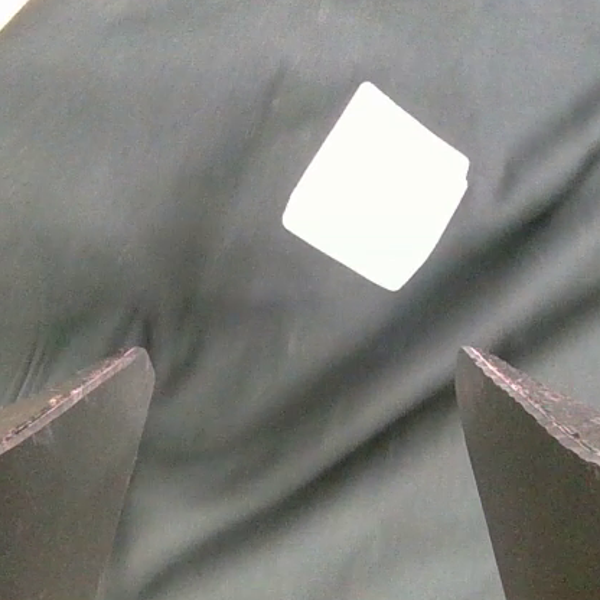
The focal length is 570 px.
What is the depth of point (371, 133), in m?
0.194
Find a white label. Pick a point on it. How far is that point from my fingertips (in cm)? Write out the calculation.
Where the fingertips would meet: pixel (301, 359), depth ≈ 14.9 cm
White label: pixel (378, 202), depth ≈ 20.0 cm
Forward = object depth - fingertip depth = 20.0 - 14.9 = 5.1 cm
Right of the fingertips ≈ 2.5 cm
Down from the fingertips ≈ -5.0 cm
Distance = √(forward² + right² + down²) = √(5.1² + 2.5² + (-5.0)²) = 7.6 cm
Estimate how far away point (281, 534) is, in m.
0.221
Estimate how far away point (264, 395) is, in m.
0.205
